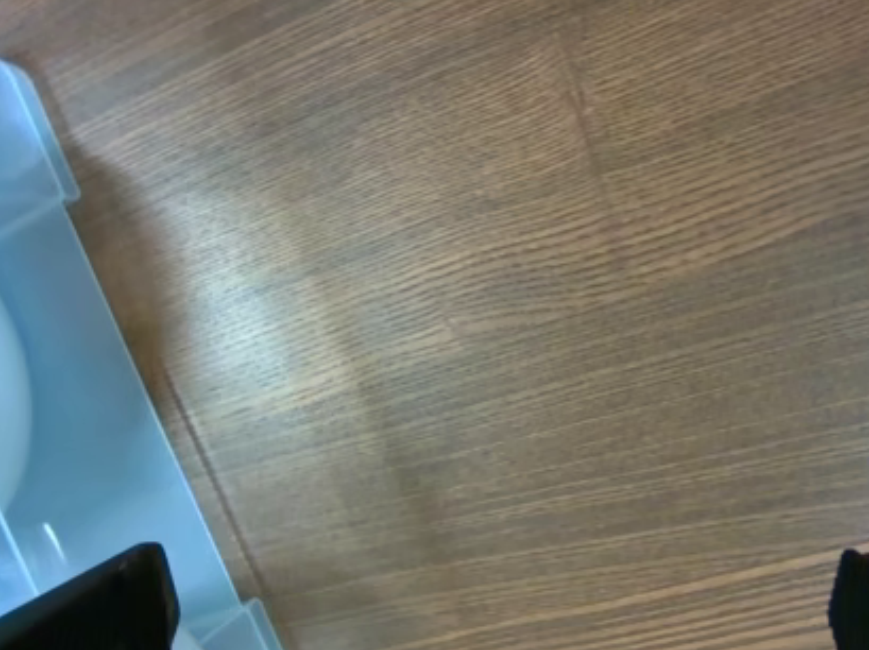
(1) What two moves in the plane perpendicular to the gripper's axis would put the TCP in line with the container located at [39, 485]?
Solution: The in-plane displacement from the gripper axis to the container located at [39, 485] amounts to 0.178 metres left and 0.086 metres down.
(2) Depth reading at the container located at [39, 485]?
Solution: The container located at [39, 485] sits about 0.251 metres away.
